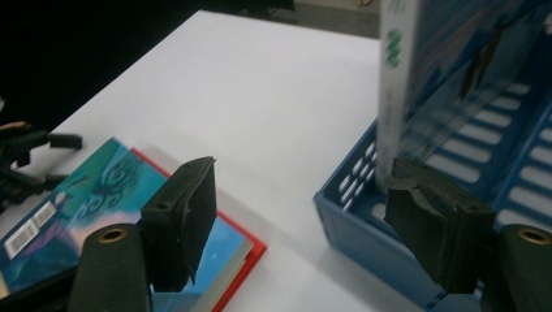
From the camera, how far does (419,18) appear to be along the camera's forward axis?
0.127 meters

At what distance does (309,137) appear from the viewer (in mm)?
324

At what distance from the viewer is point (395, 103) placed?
16.8 centimetres

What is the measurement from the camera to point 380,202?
0.255 meters

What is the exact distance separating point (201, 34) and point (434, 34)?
481 mm

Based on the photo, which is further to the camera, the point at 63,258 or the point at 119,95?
the point at 119,95

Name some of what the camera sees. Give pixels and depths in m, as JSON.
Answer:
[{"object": "upright book", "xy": [395, 78], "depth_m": 0.155}]

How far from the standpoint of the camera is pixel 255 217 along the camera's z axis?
282 mm

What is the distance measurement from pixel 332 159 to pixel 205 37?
0.373 meters

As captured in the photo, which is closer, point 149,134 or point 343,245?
point 343,245

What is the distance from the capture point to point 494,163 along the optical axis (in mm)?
248

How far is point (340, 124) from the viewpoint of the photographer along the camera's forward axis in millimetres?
323

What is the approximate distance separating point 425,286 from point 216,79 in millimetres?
381

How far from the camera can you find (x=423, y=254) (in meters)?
0.080

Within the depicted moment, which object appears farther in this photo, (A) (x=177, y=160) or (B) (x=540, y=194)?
(A) (x=177, y=160)

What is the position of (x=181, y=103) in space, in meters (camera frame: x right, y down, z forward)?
(-0.142, -0.080, 0.426)

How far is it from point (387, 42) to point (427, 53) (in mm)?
27

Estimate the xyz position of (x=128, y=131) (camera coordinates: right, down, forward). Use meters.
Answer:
(-0.221, -0.036, 0.422)
